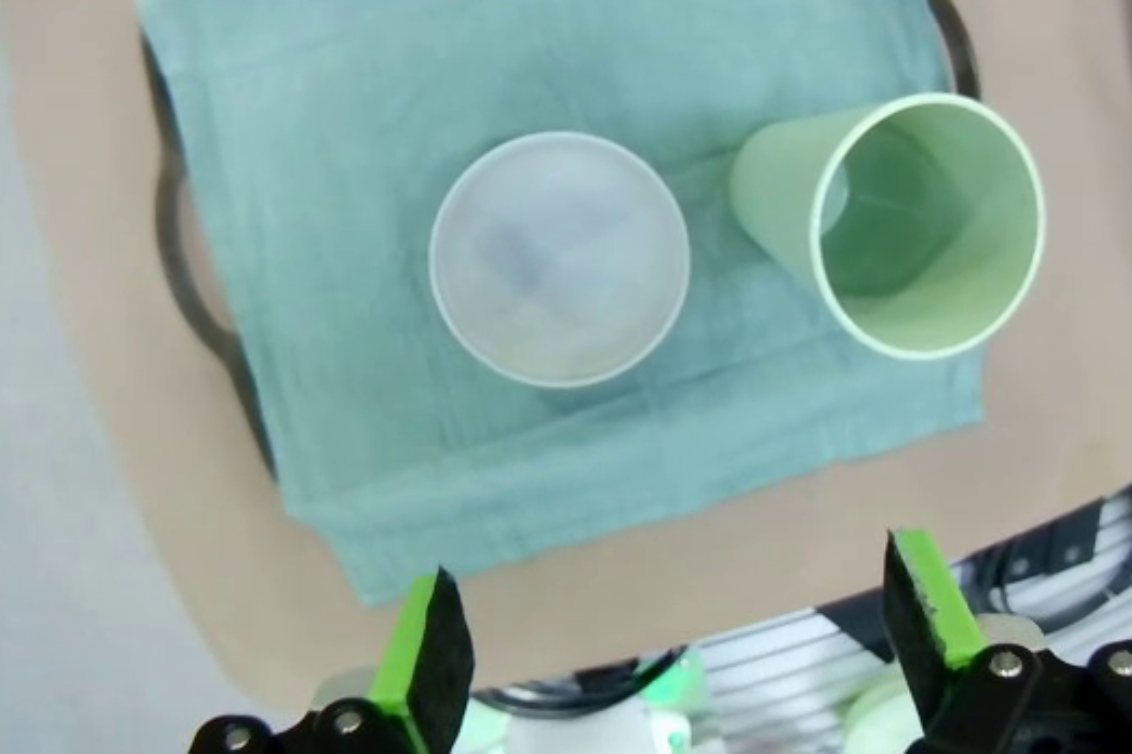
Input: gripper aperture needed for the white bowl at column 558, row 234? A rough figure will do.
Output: roughly 12 centimetres
